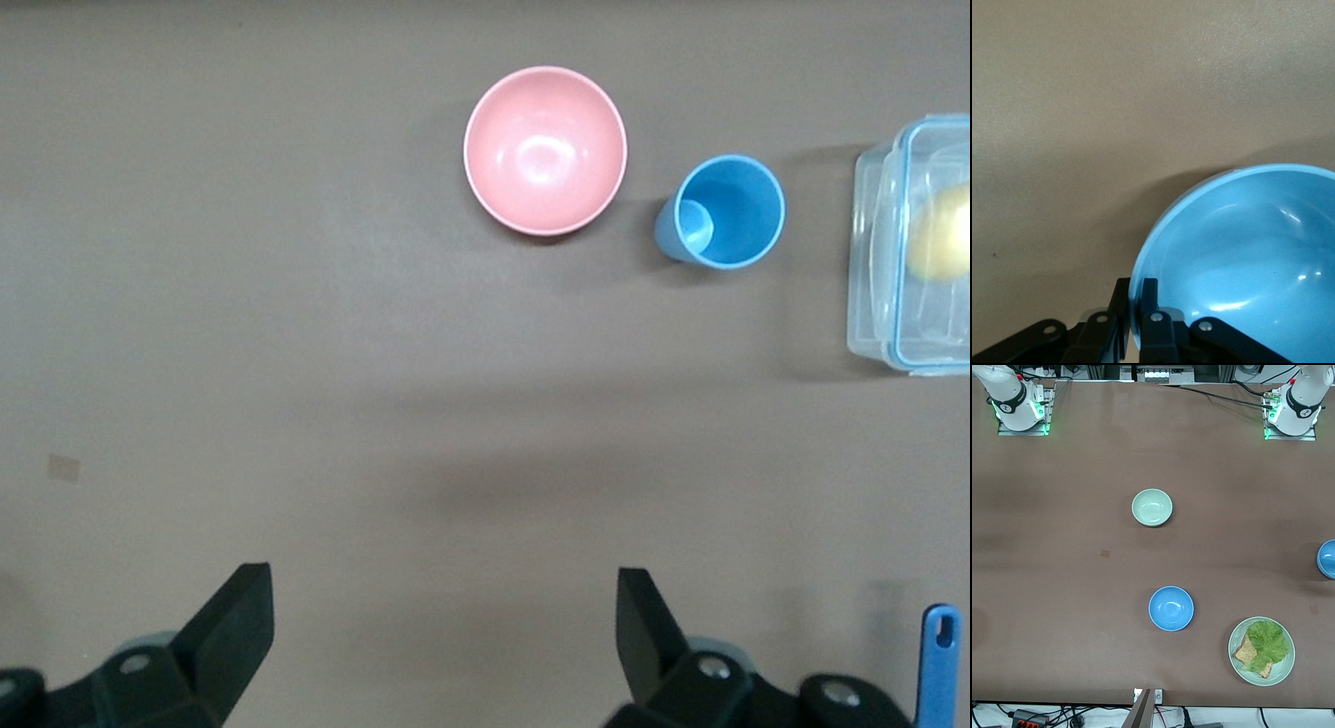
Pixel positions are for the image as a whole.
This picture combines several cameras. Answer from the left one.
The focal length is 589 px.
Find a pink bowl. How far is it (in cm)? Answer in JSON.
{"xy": [544, 149], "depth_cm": 51.9}
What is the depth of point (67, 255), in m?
0.545
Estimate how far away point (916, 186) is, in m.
0.495
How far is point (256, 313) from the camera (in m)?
0.550
